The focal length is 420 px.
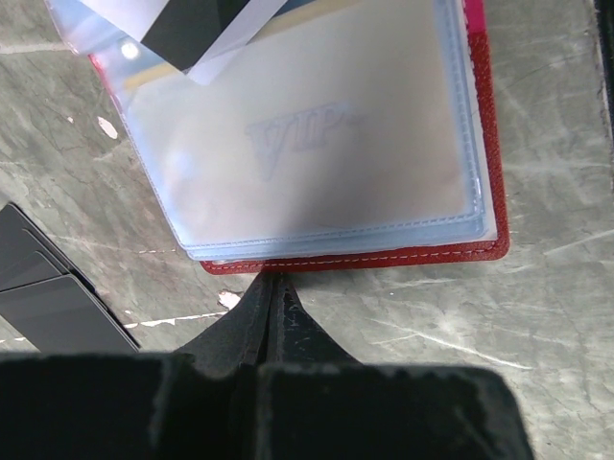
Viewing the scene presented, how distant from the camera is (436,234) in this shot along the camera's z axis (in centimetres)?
10.5

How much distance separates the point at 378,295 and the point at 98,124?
4.37 inches

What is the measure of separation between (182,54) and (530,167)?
90mm

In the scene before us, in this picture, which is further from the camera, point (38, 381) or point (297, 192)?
point (297, 192)

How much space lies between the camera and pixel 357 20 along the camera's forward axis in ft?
0.286

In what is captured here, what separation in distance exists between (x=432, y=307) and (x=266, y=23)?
98mm

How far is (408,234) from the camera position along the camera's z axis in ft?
0.354

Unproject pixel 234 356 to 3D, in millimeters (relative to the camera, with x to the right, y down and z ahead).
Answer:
(-13, 23, 75)

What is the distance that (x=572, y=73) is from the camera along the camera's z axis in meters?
0.089

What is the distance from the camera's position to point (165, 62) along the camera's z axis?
0.105m

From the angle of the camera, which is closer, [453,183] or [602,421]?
[453,183]

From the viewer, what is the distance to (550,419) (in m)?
0.148

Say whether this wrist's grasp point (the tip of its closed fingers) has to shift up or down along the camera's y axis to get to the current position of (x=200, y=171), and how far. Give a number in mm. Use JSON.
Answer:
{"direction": "up", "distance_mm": 36}

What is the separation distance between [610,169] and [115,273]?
18.0 centimetres

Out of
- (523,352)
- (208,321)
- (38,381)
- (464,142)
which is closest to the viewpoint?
(38,381)

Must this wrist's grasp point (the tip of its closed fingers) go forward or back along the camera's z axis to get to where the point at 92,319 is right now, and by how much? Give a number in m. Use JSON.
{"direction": "forward", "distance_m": 0.055}

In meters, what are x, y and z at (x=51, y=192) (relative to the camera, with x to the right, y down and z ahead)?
(-0.104, -0.015, 0.165)

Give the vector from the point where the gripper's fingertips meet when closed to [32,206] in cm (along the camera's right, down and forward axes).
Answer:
(-10.8, -2.9, 2.6)

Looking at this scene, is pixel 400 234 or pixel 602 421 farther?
pixel 602 421

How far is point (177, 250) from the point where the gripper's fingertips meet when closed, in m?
0.042

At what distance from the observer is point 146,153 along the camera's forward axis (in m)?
0.124

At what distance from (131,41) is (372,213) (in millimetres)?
77

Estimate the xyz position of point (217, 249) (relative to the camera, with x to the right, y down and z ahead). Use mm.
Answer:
(-29, 6, 135)

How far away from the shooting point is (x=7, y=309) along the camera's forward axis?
0.754ft

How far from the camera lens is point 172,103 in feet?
0.366

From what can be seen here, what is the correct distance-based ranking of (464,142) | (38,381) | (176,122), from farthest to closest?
1. (176,122)
2. (464,142)
3. (38,381)

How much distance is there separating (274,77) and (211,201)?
44 mm
